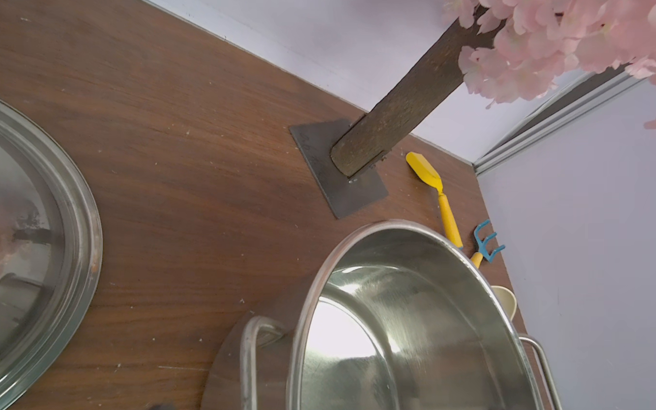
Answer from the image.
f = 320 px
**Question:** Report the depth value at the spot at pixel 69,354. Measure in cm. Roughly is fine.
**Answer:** 24

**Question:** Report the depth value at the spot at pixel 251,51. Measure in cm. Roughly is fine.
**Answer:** 53

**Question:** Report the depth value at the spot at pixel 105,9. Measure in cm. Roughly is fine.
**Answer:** 40

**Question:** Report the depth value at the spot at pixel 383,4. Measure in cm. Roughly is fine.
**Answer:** 51

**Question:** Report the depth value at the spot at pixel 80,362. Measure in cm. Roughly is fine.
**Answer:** 24

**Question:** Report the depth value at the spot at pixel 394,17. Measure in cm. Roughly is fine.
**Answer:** 53

